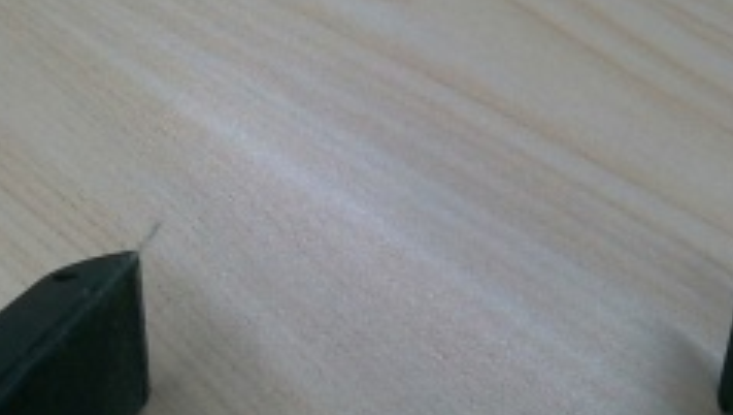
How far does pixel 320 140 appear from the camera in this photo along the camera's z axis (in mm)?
124

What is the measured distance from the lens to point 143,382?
0.323 feet

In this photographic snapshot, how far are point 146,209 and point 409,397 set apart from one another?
0.182 feet

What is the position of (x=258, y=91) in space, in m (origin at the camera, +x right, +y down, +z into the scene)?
(-0.021, -0.022, 0.130)

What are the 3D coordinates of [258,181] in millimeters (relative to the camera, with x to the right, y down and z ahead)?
(-19, -5, 120)

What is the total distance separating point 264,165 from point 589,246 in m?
0.058

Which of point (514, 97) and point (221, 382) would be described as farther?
point (514, 97)

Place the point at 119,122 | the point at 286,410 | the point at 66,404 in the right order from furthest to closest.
the point at 119,122 > the point at 286,410 > the point at 66,404

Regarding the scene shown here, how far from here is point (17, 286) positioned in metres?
0.109

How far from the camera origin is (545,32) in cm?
13.8

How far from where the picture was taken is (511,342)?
104mm

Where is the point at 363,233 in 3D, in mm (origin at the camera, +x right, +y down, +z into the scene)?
(-1, 5, 114)

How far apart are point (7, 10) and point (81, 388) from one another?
104 mm

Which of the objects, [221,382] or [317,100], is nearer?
[221,382]

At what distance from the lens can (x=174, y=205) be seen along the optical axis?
0.117 metres

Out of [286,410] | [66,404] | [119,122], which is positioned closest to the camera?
[66,404]

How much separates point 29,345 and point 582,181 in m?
0.092

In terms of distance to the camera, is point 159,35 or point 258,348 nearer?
point 258,348

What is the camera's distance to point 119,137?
0.125 metres

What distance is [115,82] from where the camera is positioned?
0.432 ft

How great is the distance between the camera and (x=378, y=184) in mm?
119

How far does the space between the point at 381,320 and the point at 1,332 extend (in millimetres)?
57
